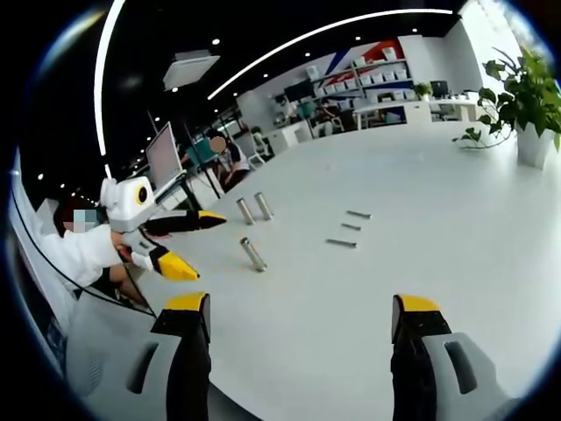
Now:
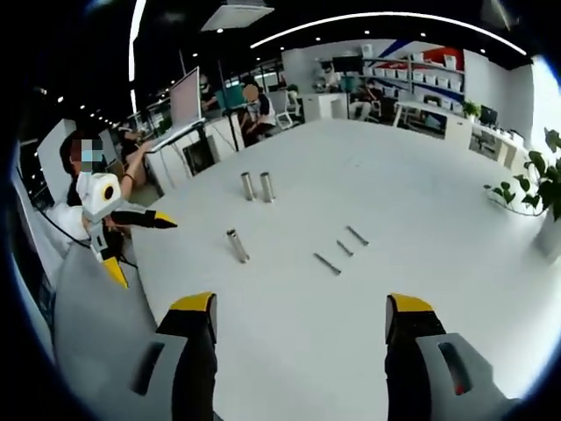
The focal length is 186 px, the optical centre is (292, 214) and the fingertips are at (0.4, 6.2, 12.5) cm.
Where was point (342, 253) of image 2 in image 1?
[350, 230]
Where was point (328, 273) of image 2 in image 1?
[344, 249]
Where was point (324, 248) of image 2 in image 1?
[333, 233]
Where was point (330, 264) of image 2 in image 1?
[343, 242]
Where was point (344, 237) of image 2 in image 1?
[347, 219]
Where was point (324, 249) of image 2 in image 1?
[333, 233]
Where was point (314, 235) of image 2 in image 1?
[319, 227]
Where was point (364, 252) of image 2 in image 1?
[369, 223]
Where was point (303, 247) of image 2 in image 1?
[314, 239]
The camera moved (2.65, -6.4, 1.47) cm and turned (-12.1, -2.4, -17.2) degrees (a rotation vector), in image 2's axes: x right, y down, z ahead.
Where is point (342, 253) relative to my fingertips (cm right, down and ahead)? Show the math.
Same point in image 1: (350, 230)
Lens distortion: small
With the camera's turn undone = (350, 230) rotated by (12.1, 2.4, 17.2) degrees = (357, 209)
Disparity in y = 209 - 253 = -44 px
Pixels from centre = 209 - 214 = -5 px
Depth = (focal length * move down - pixels from centre * move ahead) / disparity = (186 * (-6.4) - (-5) * 1.47) / (-44) = (-1190.4 - (-7.35)) / (-44) = -1183.05 / (-44) = 26.9 cm
Right of the camera ≈ 7.6 cm
Down from the camera ≈ 5.9 cm
From the fingertips = (right, down, depth) - fingertips = (7.6, 5.9, 26.9) - (0.4, 6.2, 12.5) = (7.2, -0.3, 14.4) cm
Would closing now pinch that exact spot? no
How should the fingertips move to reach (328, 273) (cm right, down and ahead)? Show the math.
Same point in image 1: (344, 249)
Lens distortion: small
With the camera's turn undone = (344, 249) rotated by (12.1, 2.4, 17.2) degrees = (344, 225)
Disparity in y = 225 - 273 = -48 px
Pixels from centre = 225 - 214 = 11 px
Depth = (focal length * move down - pixels from centre * move ahead) / disparity = (186 * (-6.4) - 11 * 1.47) / (-48) = (-1190.4 - 16.17) / (-48) = -1206.57 / (-48) = 25.1 cm
Right of the camera ≈ 5.1 cm
Down from the camera ≈ 8.4 cm
From the fingertips = (right, down, depth) - fingertips = (5.1, 8.4, 25.1) - (0.4, 6.2, 12.5) = (4.7, 2.2, 12.6) cm
Would closing now pinch that exact spot? no
